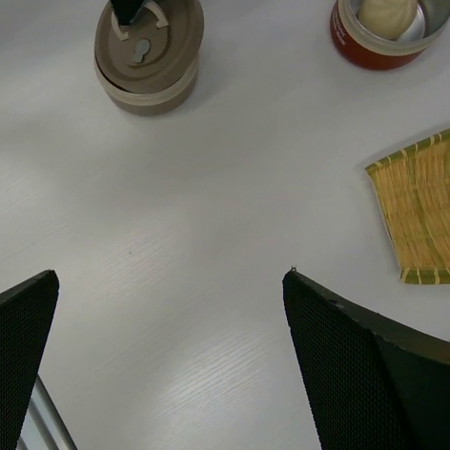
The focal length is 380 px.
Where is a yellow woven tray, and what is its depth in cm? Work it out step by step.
Location: (428, 184)
Endpoints: (424, 140), (424, 283)
Span in the image = 283 − 140 = 143 px
Actual span ≈ 14.8 cm
Distance from the camera = focal length × actual span ÷ span in the image = 380 × 14.8 ÷ 143 = 39.3 cm
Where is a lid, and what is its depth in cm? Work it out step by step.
Location: (144, 56)
Endpoints: (95, 44), (199, 44)
Span in the image = 199 − 95 = 104 px
Actual span ≈ 10.7 cm
Distance from the camera = focal length × actual span ÷ span in the image = 380 × 10.7 ÷ 104 = 39.1 cm
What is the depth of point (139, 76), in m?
0.37
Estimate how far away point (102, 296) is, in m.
0.42
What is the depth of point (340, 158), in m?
0.42
